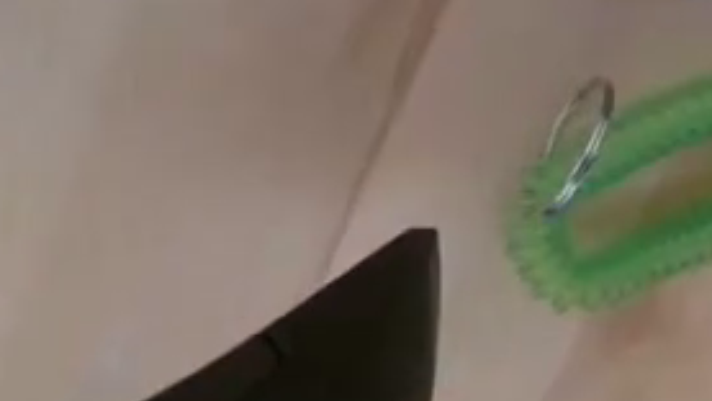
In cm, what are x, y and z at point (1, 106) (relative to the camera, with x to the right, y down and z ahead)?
(-5.2, -1.5, 13.6)

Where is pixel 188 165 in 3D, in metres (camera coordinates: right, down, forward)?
(-0.025, -0.006, 0.137)

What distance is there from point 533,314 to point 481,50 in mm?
47

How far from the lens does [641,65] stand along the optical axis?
12.6cm

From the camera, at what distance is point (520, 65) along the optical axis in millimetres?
128

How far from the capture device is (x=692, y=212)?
0.132 m

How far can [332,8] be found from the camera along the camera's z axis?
127 millimetres

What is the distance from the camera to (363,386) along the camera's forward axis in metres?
0.077

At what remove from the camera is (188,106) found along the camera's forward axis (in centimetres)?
13.4

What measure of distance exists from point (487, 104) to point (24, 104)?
2.75 inches

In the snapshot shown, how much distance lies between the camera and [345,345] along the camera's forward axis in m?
0.075

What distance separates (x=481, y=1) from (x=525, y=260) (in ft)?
0.140

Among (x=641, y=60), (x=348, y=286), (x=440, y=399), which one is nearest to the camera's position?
(x=348, y=286)

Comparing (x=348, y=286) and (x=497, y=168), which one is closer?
(x=348, y=286)

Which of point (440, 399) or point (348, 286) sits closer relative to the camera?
point (348, 286)

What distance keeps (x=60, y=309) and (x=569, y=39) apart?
3.65 inches

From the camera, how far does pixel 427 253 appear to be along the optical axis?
10.2 centimetres
